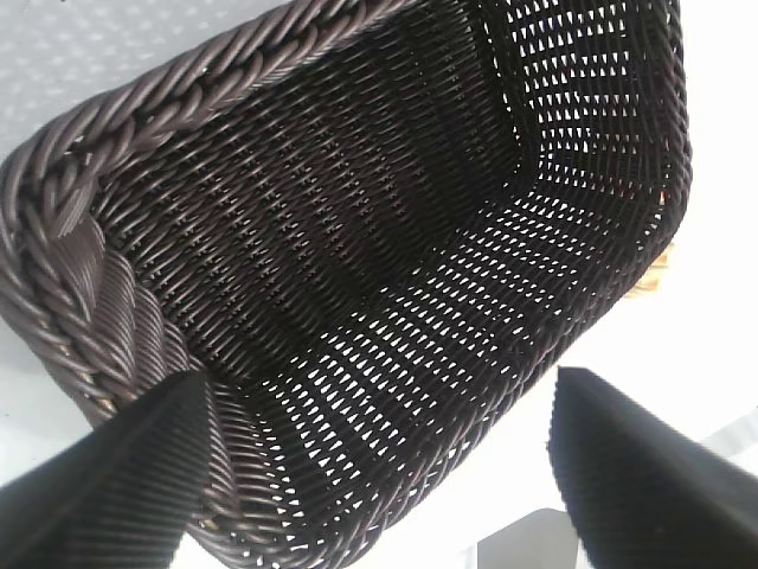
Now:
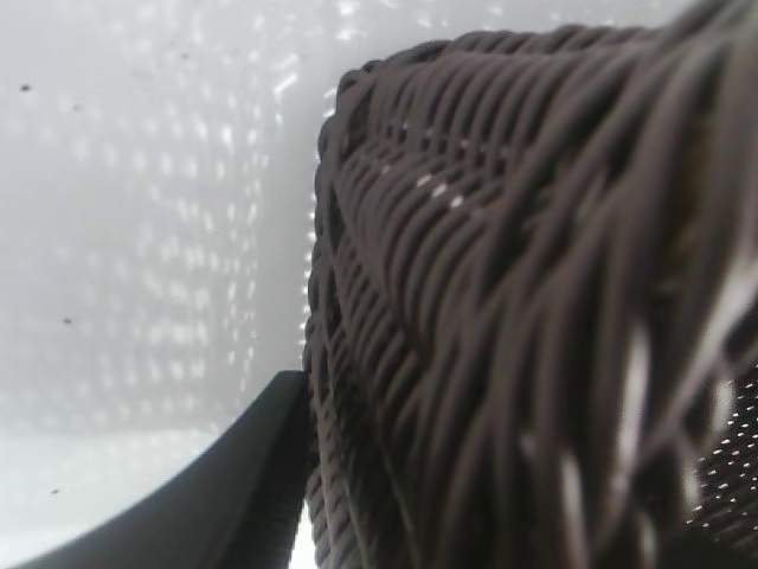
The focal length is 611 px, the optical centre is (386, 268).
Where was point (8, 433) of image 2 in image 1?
out of view
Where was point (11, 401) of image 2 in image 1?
out of view
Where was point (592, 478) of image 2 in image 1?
on the gripper
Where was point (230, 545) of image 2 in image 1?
on the gripper
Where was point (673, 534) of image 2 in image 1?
on the gripper
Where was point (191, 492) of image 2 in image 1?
on the gripper
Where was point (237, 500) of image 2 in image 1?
on the gripper
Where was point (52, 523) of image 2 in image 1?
out of view
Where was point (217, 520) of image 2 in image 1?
on the gripper
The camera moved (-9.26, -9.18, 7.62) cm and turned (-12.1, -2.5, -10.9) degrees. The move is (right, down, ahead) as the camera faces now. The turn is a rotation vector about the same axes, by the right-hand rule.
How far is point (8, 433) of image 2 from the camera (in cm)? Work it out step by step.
Match in image 1: out of view, so can't triangulate
Estimated depth ≈ 17.5 cm
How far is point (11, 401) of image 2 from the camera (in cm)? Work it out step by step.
Match in image 1: out of view, so can't triangulate
Estimated depth ≈ 17.0 cm
